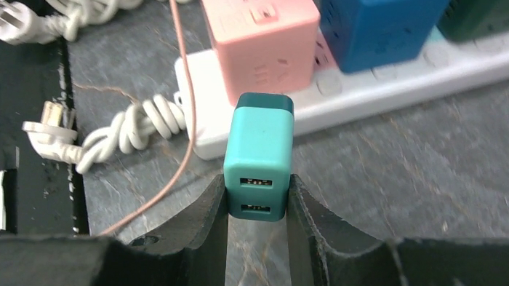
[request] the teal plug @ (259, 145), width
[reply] For the teal plug @ (259, 145), the width is 1.0 inches.
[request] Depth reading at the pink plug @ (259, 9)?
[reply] The depth of the pink plug @ (259, 9) is 6.7 inches.
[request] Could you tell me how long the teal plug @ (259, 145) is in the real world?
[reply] In the real world, the longest dimension of the teal plug @ (259, 145) is about 2.2 inches.
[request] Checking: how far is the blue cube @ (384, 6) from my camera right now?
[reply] The blue cube @ (384, 6) is at a depth of 6.9 inches.
